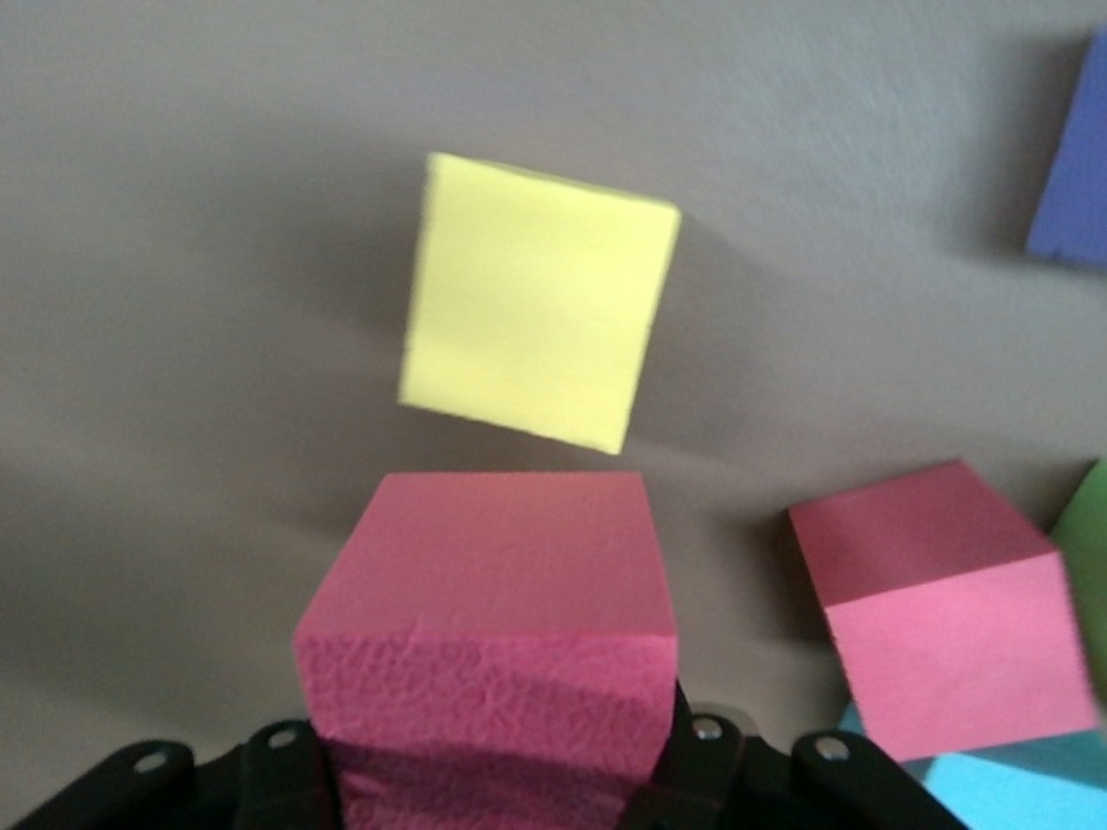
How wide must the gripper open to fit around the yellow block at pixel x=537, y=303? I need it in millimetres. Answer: 60 millimeters
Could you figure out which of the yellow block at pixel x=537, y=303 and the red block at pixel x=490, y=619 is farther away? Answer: the yellow block
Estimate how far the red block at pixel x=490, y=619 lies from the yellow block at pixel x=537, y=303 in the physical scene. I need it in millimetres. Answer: 83 millimeters
